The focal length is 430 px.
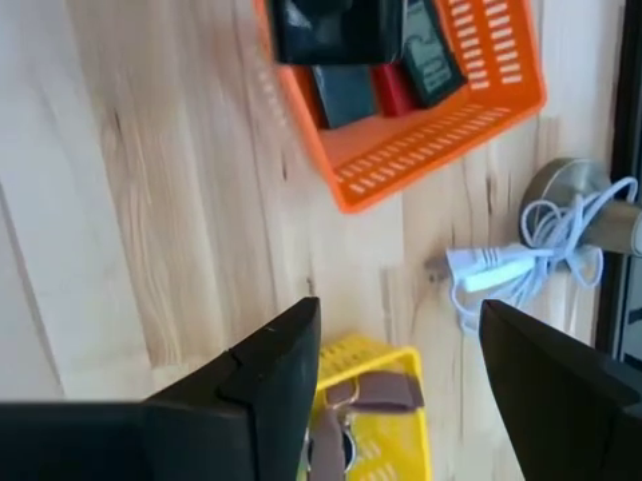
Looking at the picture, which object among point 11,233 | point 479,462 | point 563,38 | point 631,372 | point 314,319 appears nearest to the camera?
point 631,372

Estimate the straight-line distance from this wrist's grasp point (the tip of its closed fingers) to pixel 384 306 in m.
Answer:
0.21

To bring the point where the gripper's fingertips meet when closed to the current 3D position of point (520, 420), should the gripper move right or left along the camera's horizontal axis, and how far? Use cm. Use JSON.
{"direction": "right", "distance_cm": 1.8}

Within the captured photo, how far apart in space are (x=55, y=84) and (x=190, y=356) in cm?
16.1

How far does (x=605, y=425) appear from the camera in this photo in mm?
56

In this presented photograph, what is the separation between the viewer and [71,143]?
0.23 m

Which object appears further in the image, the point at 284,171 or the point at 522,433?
the point at 284,171

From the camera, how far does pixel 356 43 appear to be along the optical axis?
0.10 m

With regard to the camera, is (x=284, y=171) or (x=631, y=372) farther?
(x=284, y=171)

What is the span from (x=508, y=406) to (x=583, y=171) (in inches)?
12.81

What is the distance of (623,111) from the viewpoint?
362 mm

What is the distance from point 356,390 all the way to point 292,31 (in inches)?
7.95

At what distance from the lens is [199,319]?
10.56 inches

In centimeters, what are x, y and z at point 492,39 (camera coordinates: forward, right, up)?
(26.3, 10.8, 12.6)

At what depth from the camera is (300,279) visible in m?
0.29

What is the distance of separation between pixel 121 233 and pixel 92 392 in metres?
0.09

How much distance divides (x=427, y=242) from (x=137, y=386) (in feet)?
0.69

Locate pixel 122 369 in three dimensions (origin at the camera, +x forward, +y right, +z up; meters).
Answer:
(0.258, -0.113, -0.074)

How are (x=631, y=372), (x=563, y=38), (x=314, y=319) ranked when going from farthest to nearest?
(x=563, y=38)
(x=314, y=319)
(x=631, y=372)

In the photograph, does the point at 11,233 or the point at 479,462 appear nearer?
the point at 11,233

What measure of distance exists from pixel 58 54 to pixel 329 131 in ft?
0.46

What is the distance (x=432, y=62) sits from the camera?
25.2 cm

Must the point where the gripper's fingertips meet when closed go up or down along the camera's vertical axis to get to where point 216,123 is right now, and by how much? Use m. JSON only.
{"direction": "up", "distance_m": 0.084}

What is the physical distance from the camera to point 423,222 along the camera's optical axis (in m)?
0.31

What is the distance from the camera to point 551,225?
0.33 m

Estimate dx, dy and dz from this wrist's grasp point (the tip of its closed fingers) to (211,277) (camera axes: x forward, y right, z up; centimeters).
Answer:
(15.8, -8.5, -0.3)

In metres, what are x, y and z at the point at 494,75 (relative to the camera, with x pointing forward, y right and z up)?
(0.276, 0.114, 0.108)
